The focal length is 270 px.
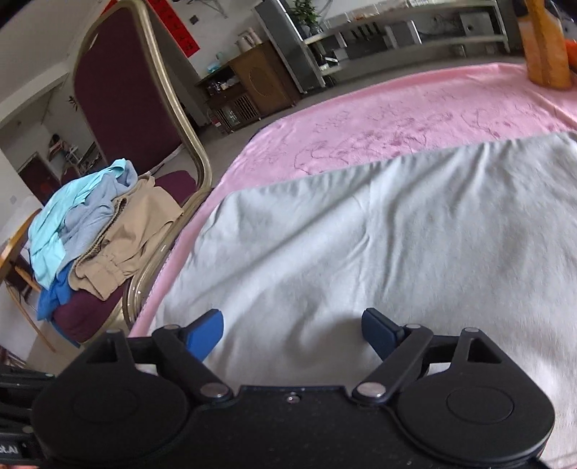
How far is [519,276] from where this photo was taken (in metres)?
0.115

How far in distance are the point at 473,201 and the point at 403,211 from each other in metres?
0.058

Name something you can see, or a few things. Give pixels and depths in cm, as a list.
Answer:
- chair (174, 119): 44.9 cm

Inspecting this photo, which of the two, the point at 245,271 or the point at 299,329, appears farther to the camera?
the point at 245,271

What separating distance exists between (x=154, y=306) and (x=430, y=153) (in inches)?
13.36

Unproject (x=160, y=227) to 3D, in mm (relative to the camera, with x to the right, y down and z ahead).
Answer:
(-185, -31, 338)

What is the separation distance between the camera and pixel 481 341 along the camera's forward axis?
0.236 ft

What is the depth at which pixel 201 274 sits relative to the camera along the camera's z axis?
26.1cm

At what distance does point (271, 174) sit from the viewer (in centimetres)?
36.5

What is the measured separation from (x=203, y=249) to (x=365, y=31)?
2.266m

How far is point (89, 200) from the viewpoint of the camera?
355 millimetres

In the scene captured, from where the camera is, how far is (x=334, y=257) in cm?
20.0

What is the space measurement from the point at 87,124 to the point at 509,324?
2.991 feet

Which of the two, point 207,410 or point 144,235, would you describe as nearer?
point 207,410

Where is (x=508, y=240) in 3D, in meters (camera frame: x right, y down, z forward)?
(0.138, -0.006, 0.133)

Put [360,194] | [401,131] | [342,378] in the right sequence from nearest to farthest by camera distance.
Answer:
[342,378], [360,194], [401,131]

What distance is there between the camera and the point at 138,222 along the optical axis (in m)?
0.345

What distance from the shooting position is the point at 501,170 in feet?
0.538
